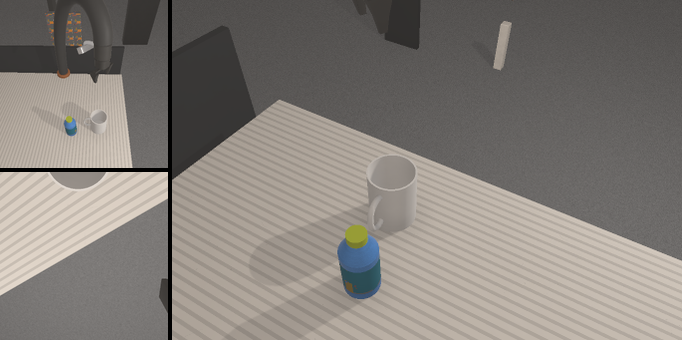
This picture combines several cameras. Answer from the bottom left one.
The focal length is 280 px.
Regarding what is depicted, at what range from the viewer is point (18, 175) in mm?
448

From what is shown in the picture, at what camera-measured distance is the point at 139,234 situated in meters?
1.547

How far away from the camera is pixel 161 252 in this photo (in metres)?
1.603

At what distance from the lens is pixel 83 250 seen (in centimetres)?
163.1

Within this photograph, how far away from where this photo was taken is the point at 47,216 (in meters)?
0.487

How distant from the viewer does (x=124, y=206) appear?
0.468 meters

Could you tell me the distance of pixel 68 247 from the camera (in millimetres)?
521

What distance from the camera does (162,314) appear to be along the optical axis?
1.866 metres
